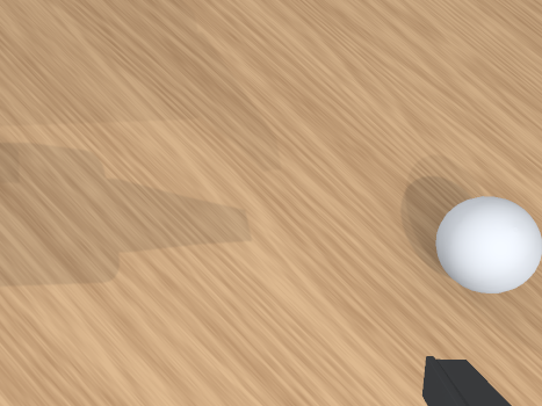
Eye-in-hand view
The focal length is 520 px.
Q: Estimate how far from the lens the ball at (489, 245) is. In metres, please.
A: about 0.205 metres
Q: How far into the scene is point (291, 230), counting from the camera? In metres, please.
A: about 0.236 metres
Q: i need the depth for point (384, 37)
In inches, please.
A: about 11.2 inches
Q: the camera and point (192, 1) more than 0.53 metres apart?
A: no
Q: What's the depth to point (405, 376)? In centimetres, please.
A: about 22.0 centimetres
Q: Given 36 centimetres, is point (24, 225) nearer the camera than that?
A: yes
